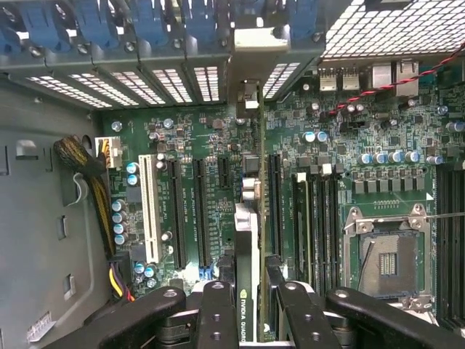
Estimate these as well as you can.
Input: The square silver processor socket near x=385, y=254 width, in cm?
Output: 7.7 centimeters
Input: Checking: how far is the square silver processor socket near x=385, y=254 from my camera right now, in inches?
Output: 9.6 inches
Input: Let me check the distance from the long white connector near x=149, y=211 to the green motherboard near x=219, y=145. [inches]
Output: 3.0 inches
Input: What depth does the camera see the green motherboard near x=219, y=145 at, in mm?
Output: 235 millimeters
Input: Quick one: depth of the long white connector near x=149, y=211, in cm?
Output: 22.6 centimeters
